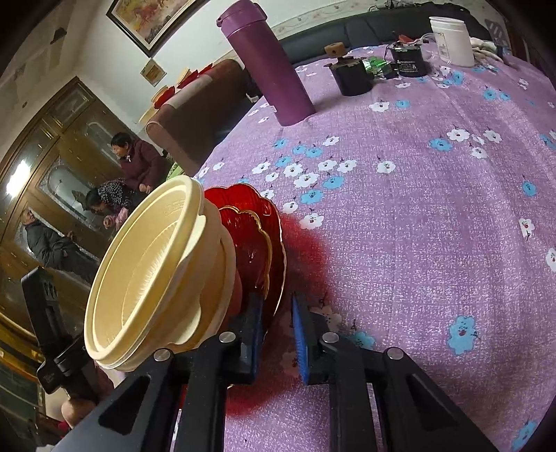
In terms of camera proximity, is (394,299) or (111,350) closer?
(111,350)

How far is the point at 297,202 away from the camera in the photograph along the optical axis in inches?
8.11

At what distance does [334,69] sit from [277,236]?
0.304 meters

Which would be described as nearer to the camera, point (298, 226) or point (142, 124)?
point (298, 226)

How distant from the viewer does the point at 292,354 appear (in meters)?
0.130

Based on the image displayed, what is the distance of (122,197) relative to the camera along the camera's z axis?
5.767ft

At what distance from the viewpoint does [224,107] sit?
4.343 feet

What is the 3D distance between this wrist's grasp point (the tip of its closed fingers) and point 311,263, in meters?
0.047

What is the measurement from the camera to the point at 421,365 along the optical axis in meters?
0.085

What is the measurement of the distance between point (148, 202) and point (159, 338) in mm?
132

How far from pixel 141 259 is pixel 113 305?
0.172 ft

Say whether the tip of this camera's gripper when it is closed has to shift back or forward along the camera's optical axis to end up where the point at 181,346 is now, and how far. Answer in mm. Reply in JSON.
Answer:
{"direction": "back", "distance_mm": 47}

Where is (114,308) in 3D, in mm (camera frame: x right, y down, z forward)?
(-140, 60, 141)

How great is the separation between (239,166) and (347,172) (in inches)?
6.74

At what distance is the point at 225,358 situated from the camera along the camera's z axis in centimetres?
6.8

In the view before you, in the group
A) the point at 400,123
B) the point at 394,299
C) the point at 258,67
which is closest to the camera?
the point at 394,299

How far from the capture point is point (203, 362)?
6.3cm

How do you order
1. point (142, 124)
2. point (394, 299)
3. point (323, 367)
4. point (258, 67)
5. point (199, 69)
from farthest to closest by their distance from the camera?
point (199, 69) → point (142, 124) → point (258, 67) → point (394, 299) → point (323, 367)

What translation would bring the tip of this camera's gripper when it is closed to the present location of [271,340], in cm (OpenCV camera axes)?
(-0.3, 3.7, 1.4)

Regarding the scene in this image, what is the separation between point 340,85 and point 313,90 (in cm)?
9.5

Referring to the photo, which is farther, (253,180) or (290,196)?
(253,180)

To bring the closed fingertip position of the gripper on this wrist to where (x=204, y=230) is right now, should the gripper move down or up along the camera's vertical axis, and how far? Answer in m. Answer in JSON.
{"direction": "up", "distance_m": 0.041}

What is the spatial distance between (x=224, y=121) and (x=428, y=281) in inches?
59.99

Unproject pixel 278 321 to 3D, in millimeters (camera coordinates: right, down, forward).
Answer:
(3, 60, 150)

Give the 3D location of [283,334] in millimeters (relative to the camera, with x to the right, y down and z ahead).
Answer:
(6, 68, 142)

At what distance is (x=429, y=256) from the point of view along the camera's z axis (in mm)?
116

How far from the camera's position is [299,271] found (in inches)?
6.48
